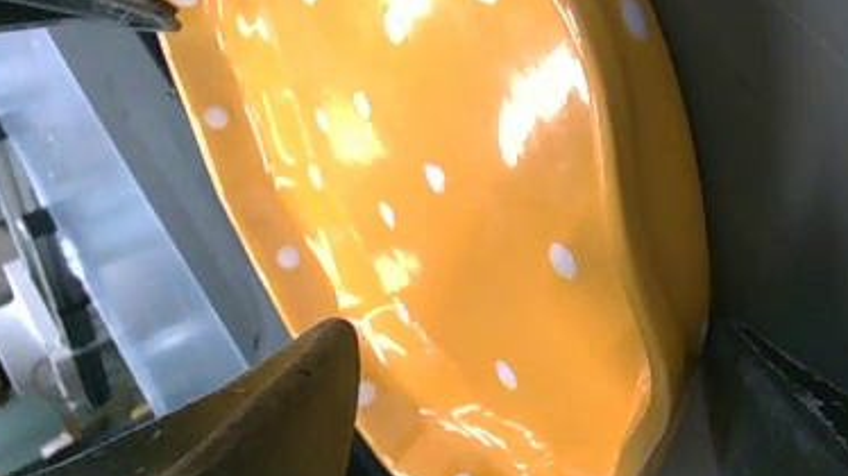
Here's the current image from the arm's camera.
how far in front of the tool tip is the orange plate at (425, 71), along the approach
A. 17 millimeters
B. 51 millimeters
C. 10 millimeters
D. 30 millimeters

B

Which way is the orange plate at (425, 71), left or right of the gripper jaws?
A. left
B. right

A

